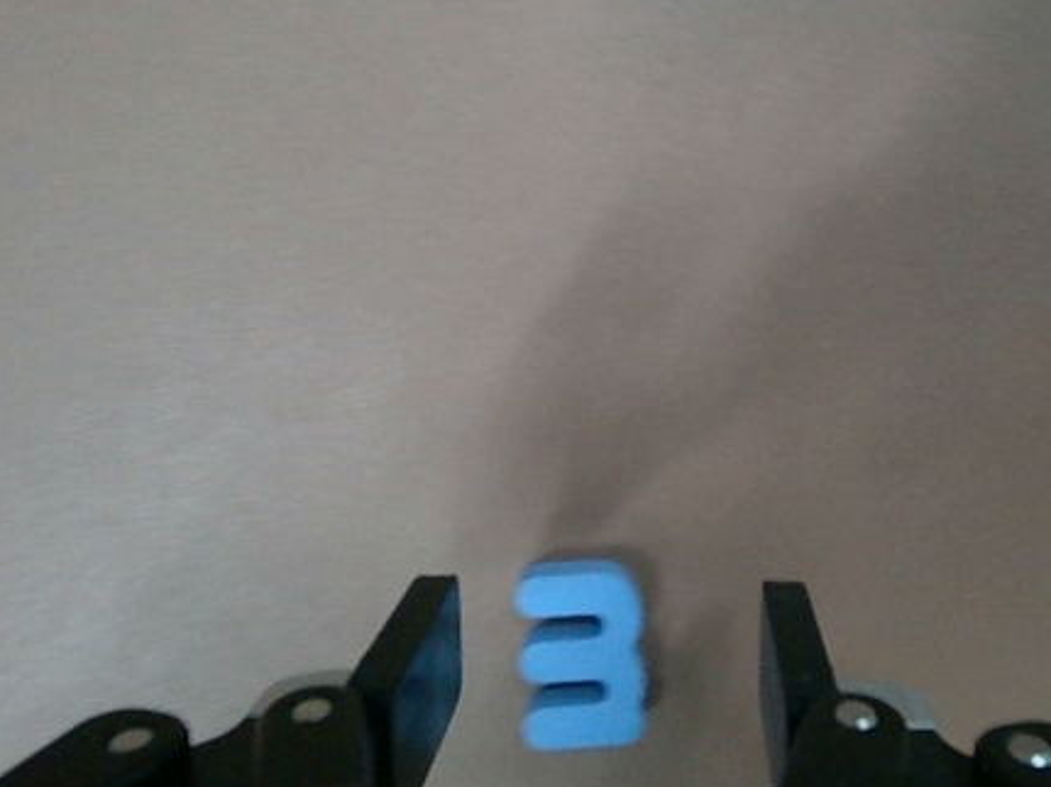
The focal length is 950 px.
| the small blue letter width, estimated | 1.0in |
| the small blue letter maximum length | 1.5in |
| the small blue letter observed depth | 7.4in |
